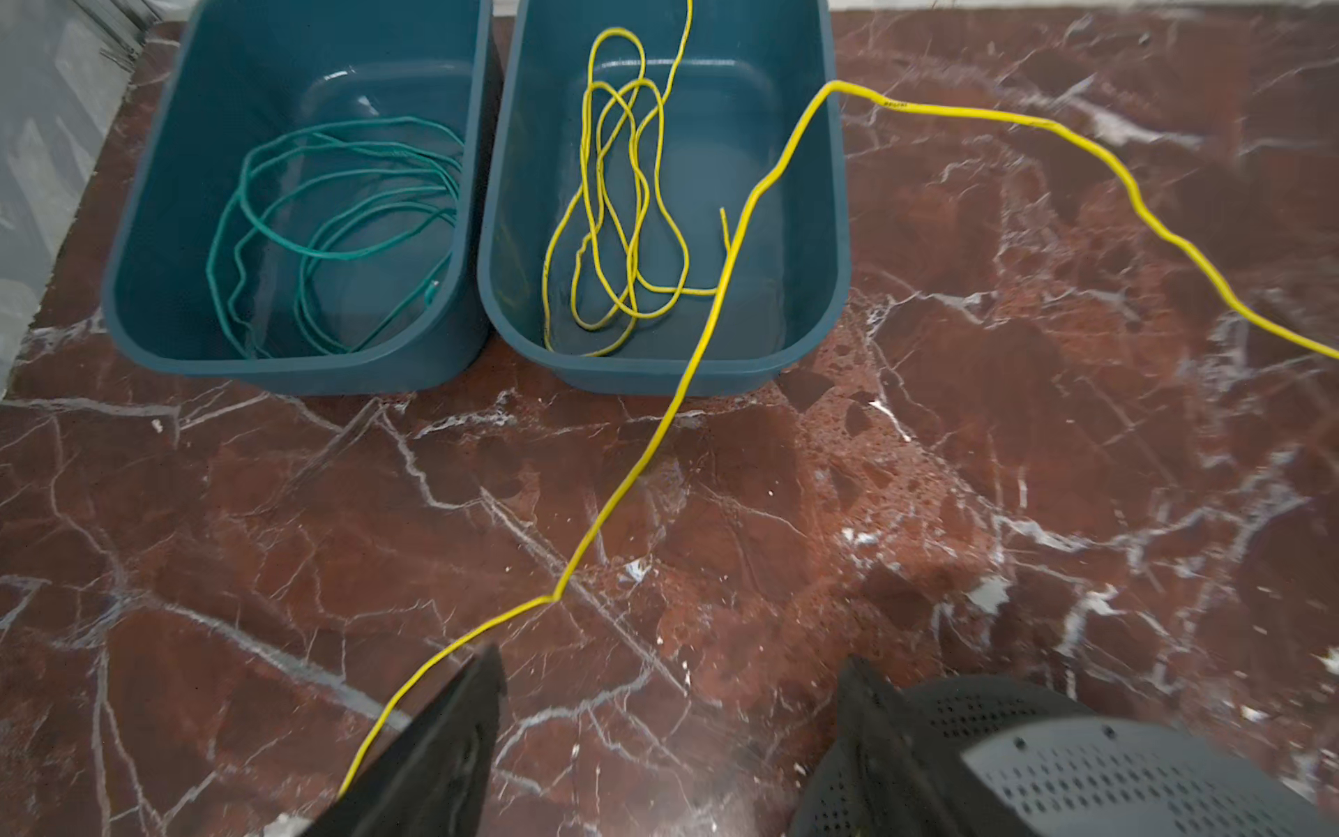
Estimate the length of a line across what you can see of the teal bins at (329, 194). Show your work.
Real span ≈ 16.8 cm
Opposite edges: (134, 186), (479, 201)
Span in the image = √((479 − 134)² + (201 − 186)²) = 345 px
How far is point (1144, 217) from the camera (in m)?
0.283
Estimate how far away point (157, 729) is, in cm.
22.2
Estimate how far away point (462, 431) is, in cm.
25.8
